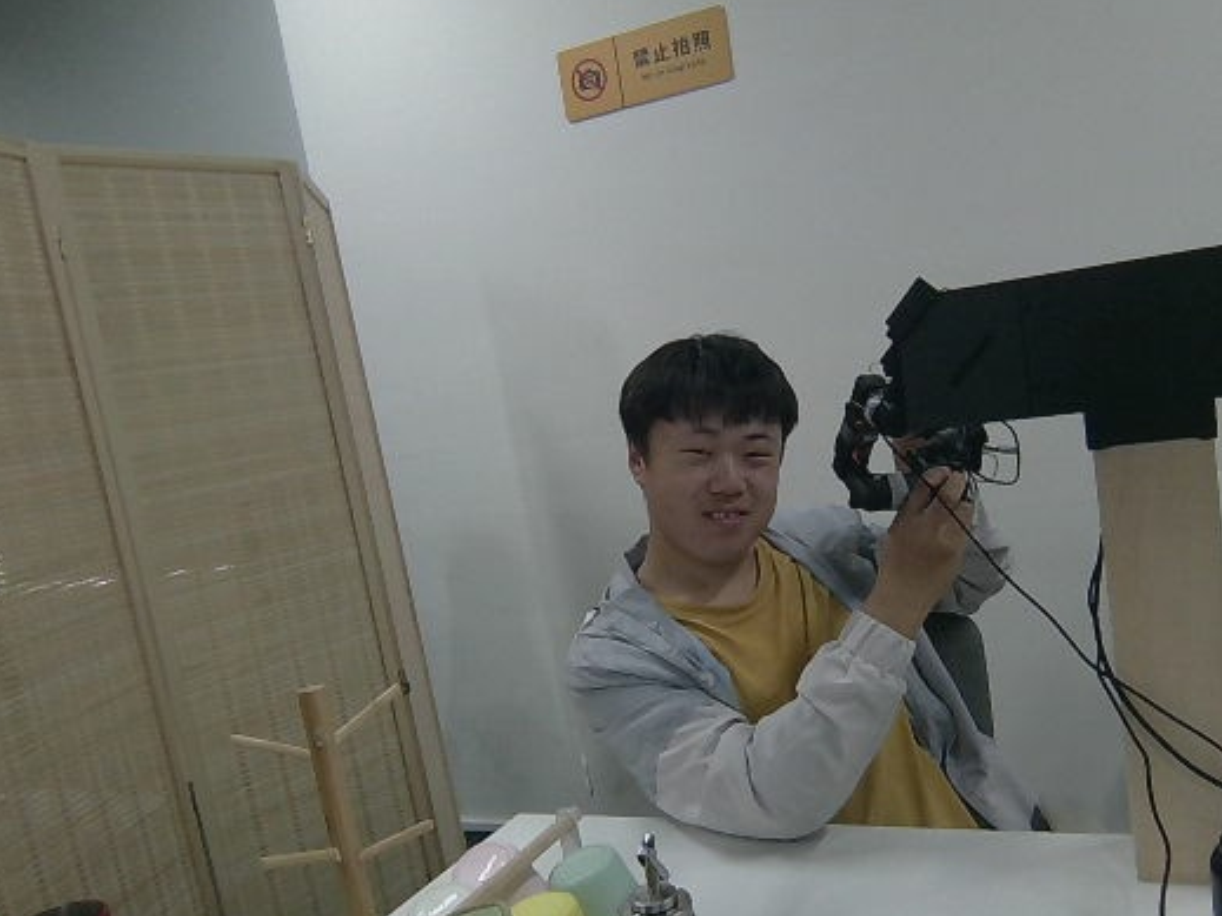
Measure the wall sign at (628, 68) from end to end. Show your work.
Physical size ≈ 38.7 cm
Endpoints: (563, 86), (729, 41)
Size in pixels = √((729 − 563)² + (86 − 41)²) = 172 px
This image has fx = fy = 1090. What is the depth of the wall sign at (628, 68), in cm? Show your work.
Distance from the camera = focal length × physical size / size in pixels = 1090 × 38.7 / 172 = 245.2 cm
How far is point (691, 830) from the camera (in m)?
1.238
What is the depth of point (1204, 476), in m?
0.885
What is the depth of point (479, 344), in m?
2.608
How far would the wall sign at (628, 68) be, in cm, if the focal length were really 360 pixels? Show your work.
Distance from the camera = focal length × physical size / size in pixels = 360 × 38.7 / 172 = 81.0 cm
